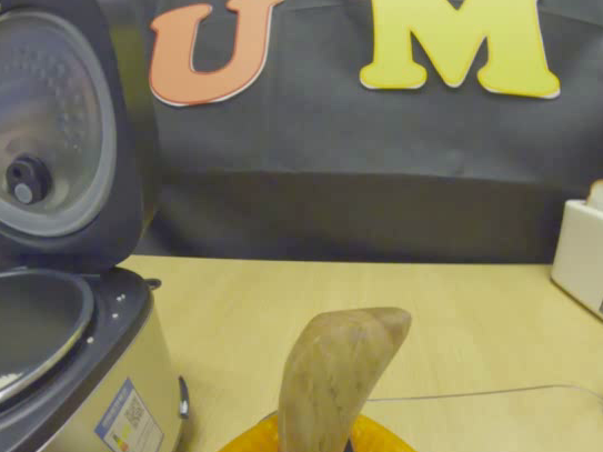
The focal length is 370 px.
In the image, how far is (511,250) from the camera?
61.5 centimetres

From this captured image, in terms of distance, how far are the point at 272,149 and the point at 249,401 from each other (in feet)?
1.72

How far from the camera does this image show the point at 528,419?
23.3cm

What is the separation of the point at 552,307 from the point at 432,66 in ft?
1.63

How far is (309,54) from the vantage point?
63.2cm

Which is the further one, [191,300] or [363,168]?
[363,168]

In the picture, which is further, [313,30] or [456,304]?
[313,30]

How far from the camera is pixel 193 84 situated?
2.322 ft

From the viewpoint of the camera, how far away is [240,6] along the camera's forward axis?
64.4cm

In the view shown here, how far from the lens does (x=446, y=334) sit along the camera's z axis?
40.3cm

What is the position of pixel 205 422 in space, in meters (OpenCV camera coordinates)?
(-0.088, 0.196, 0.276)

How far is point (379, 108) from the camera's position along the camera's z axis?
61.8 cm

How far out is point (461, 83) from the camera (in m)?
0.56

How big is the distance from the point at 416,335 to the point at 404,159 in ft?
1.19

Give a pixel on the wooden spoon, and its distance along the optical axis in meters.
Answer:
(335, 380), 0.089 meters

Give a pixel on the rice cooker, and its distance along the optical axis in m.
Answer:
(13, 391), 0.107 m

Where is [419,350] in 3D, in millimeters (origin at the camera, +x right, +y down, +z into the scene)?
(134, 155, 376)

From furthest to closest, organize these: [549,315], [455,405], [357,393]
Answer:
1. [549,315]
2. [455,405]
3. [357,393]

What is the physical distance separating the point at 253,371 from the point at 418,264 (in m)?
0.41
